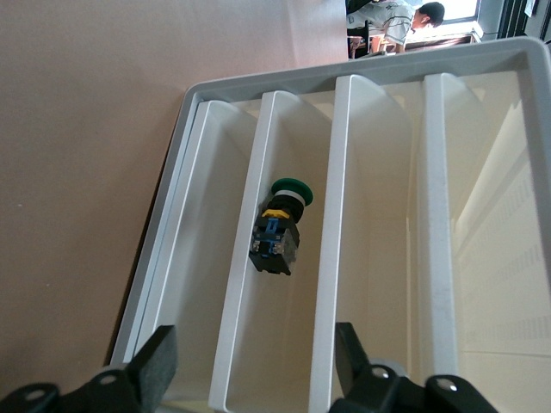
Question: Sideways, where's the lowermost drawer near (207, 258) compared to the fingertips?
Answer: left 54 millimetres

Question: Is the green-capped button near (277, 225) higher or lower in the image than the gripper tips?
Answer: higher

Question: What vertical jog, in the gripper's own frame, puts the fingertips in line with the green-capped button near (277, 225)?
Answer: up 41 millimetres

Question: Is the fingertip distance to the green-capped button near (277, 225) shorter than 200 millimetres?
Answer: yes

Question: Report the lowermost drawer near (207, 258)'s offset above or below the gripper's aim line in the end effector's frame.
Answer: up 7 millimetres

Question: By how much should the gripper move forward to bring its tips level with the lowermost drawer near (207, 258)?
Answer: 138 millimetres

